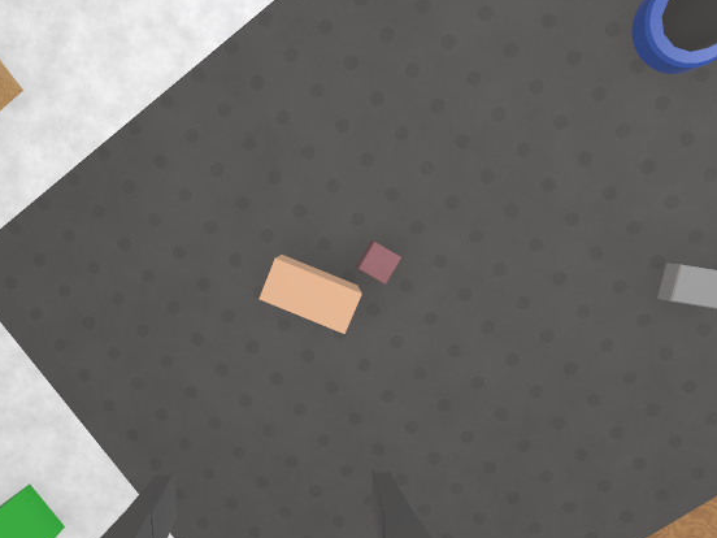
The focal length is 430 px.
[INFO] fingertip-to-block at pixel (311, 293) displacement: 15 mm right, 11 mm up, 291 mm forward
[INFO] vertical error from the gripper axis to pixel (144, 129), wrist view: 179 mm up
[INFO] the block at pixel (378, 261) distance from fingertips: 330 mm
